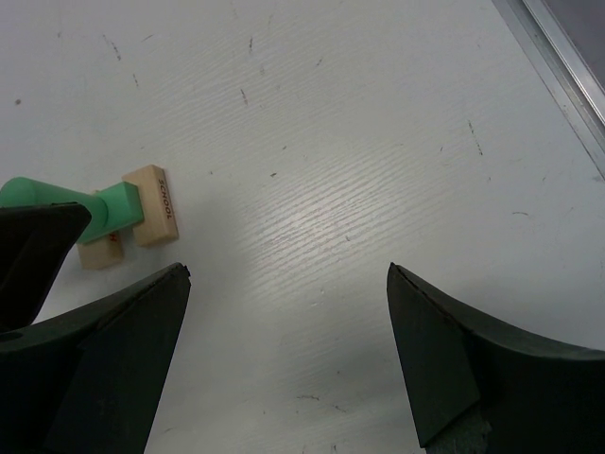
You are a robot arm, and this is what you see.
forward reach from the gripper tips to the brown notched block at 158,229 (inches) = 3.8
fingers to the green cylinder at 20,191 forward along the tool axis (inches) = 2.9
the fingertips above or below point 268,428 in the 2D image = above
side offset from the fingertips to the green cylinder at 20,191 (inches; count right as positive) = -6.4
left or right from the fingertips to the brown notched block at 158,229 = left
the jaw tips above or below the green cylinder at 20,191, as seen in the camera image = below
